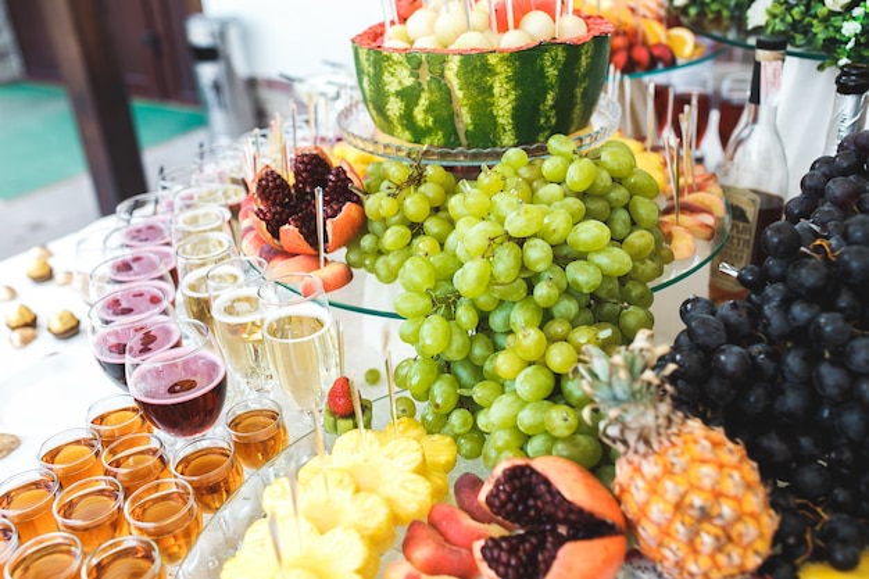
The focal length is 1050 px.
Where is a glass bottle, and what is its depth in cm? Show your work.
Location: (751, 172)
Endpoints: (732, 297), (773, 36)
Size in pixels = √((773 - 732)² + (297 - 36)²) = 264 px
Real size ≈ 28.1 cm
Depth = focal length · real size / size in pixels = 1050 · 28.1 / 264 = 111.8 cm
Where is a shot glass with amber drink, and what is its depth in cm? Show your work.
Location: (165, 517)
Endpoints: (145, 485), (186, 554)
Size in pixels = √((186 - 145)² + (554 - 485)²) = 80 px
Real size ≈ 6.5 cm
Depth = focal length · real size / size in pixels = 1050 · 6.5 / 80 = 85.3 cm
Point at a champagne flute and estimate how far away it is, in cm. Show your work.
Location: (240, 320)
Endpoints: (232, 258), (251, 392)
Size in pixels = √((251 - 232)² + (392 - 258)²) = 135 px
Real size ≈ 12.4 cm
Depth = focal length · real size / size in pixels = 1050 · 12.4 / 135 = 96.4 cm
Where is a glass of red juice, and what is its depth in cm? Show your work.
Location: (176, 376)
Endpoints: (161, 322), (195, 435)
Size in pixels = √((195 - 161)² + (435 - 322)²) = 118 px
Real size ≈ 10.1 cm
Depth = focal length · real size / size in pixels = 1050 · 10.1 / 118 = 89.9 cm
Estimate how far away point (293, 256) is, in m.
0.994
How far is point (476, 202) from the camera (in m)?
0.861
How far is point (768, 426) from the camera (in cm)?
76.0
